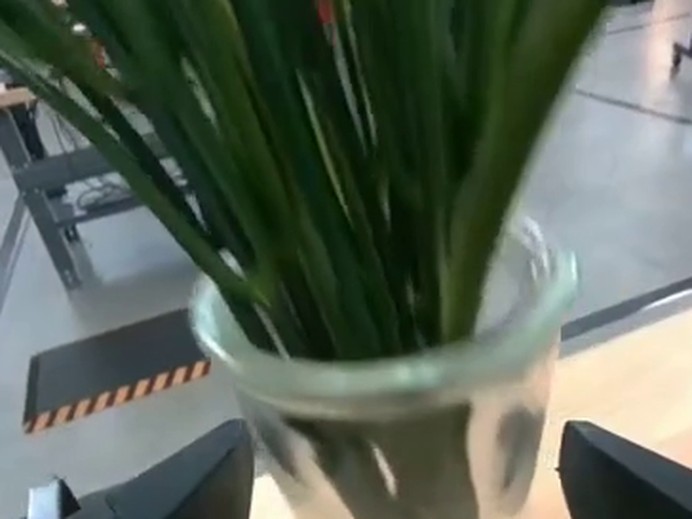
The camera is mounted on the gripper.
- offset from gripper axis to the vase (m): left: 0.003 and up: 0.007
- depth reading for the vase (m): 0.098
